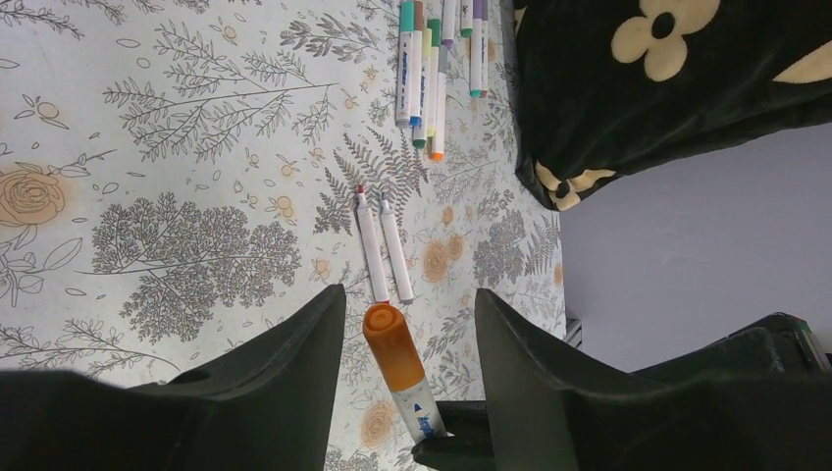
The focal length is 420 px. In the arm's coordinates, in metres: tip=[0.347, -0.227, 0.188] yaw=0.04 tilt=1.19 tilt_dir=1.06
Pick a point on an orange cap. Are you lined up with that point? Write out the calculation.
Orange cap: at (389, 338)
Spot straight below the gripper: (185, 275)
Gap right in the picture ≈ -0.027 m (as if seen from straight overhead; perspective puts the point's pixel right of the landing spot)
Gap up in the picture ≈ -0.010 m
Picture right, in the arm's axes = (cos(yaw), sin(yaw)) = (cos(0.04), sin(0.04)) = (0.999, 0.040)
Picture up, in the arm's axes = (-sin(yaw), cos(yaw)) = (-0.040, 0.999)
Move = gap right × picture right + gap up × picture up = -0.027 × (0.999, 0.040) + (-0.010) × (-0.040, 0.999) = (-0.027, -0.011) m
New position = tip + move = (0.347, -0.227) + (-0.027, -0.011) = (0.320, -0.238) m
Length of the move = √((-0.027)² + (-0.011)²) = 0.029 m
Lined up (within 0.02 m)? 0.029 ≥ 0.02, so no
